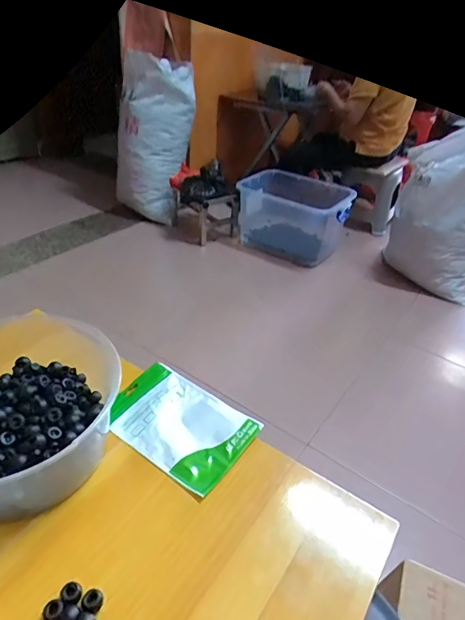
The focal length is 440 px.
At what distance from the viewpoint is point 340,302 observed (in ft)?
5.510

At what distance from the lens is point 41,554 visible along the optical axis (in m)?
0.402

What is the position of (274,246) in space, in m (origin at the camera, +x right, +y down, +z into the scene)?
(0.164, -0.249, 1.713)

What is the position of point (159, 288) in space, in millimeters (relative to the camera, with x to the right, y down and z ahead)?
(-304, -92, 1835)

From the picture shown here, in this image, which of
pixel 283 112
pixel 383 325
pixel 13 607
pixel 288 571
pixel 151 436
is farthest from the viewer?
pixel 283 112

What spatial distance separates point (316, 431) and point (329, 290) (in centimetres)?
62.6

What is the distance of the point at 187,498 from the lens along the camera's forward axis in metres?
0.460

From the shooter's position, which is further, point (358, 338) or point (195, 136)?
point (195, 136)

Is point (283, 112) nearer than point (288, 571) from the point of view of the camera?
No

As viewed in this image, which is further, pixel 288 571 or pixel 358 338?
pixel 358 338

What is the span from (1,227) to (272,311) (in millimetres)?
1484

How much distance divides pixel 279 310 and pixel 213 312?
0.926 ft

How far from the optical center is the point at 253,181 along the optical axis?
5.328 feet

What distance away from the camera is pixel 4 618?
0.362 meters

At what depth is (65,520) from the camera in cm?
42.8

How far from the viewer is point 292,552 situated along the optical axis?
42.5 cm

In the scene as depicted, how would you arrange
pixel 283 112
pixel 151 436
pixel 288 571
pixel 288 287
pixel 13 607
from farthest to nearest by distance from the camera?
1. pixel 283 112
2. pixel 288 287
3. pixel 151 436
4. pixel 288 571
5. pixel 13 607

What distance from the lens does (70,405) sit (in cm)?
49.1

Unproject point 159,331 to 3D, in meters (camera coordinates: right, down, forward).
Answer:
(-0.315, 0.092, 1.902)

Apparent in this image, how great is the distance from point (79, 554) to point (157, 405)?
184mm

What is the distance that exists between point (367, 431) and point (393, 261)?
697 mm

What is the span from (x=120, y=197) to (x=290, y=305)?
32.92 inches

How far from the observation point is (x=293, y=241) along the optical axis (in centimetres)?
164.6
